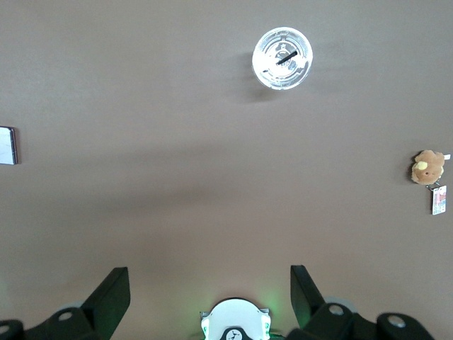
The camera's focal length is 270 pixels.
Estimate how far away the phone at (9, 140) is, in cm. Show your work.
Physical size ≈ 8.8 cm
Edges: (9, 127), (9, 164)
Size in pixels = 164 − 127 = 37 px
Distance = focal length × physical size ÷ size in pixels = 270 × 8.8 ÷ 37 = 64.2 cm
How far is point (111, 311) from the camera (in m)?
0.127
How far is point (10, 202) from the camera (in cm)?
67.0
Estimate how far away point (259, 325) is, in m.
0.695
